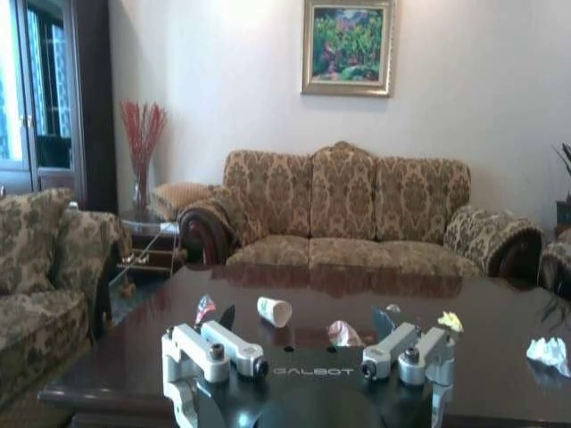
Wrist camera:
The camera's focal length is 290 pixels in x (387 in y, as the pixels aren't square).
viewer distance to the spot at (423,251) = 197.7 cm
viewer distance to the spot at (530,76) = 248.4 cm
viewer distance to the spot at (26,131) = 244.9 cm
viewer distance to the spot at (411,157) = 261.8 cm
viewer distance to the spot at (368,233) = 234.9 cm
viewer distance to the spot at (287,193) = 241.3 cm
